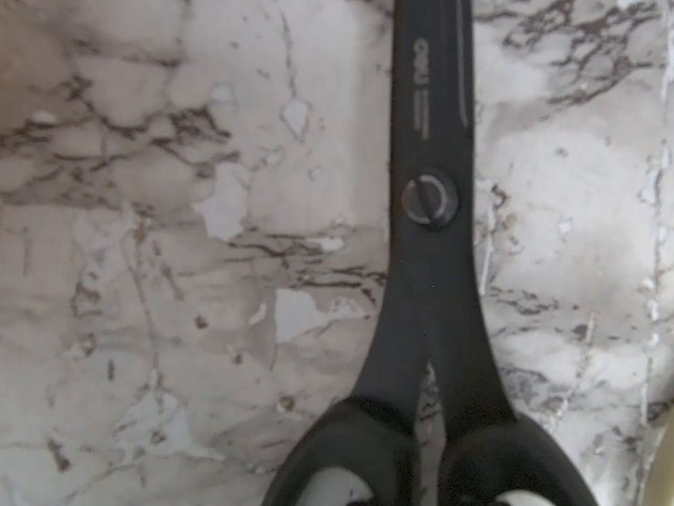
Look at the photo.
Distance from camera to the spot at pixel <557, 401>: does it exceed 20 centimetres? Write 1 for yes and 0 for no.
0
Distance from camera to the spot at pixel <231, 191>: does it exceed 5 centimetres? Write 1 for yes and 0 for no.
1
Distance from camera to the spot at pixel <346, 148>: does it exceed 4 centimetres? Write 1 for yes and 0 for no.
1
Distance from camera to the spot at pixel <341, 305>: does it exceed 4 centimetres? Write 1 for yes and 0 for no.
1
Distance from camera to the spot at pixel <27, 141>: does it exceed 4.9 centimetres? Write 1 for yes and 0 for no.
1
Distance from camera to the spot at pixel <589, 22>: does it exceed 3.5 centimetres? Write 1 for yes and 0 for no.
1
